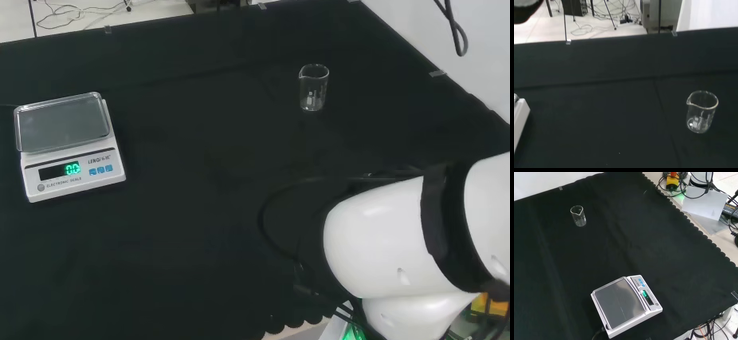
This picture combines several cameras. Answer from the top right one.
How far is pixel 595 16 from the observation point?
3120 mm

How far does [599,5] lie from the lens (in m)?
3.43

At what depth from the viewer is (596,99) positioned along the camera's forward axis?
69.0 centimetres

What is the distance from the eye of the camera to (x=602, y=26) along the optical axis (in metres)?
2.86

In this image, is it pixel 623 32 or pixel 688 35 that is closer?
pixel 688 35

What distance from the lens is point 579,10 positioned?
308.1 cm

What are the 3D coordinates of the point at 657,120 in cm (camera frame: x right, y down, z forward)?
(8.7, 10.4, 61.3)

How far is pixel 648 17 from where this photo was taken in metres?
2.40

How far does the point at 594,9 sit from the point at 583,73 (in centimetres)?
274.8

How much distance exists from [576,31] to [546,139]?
237.9 cm

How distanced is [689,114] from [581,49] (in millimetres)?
575

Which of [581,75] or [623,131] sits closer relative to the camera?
[623,131]

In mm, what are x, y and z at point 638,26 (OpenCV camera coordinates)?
(154, -753, 2798)

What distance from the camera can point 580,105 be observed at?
674 millimetres

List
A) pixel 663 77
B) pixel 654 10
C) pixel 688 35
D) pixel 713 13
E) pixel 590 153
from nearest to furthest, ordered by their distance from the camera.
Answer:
pixel 590 153 → pixel 663 77 → pixel 688 35 → pixel 713 13 → pixel 654 10

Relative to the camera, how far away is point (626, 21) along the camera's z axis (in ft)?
9.48

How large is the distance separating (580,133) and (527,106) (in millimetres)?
197

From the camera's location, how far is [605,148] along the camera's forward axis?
0.55m

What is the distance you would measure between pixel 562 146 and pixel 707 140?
1.235ft

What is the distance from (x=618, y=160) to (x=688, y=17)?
1563 millimetres

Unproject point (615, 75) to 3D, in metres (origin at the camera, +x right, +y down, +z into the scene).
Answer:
(-0.043, -0.034, 0.787)

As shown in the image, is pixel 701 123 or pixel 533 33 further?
pixel 533 33

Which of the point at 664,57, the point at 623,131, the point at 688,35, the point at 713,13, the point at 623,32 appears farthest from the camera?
the point at 623,32
